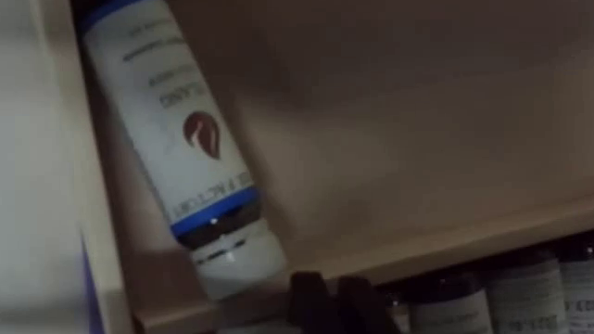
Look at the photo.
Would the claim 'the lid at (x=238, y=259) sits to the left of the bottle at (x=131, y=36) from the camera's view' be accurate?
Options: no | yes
no
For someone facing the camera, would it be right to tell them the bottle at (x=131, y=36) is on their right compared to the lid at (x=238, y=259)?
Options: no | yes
yes
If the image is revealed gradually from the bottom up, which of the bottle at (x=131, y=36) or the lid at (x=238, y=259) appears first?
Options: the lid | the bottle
the lid
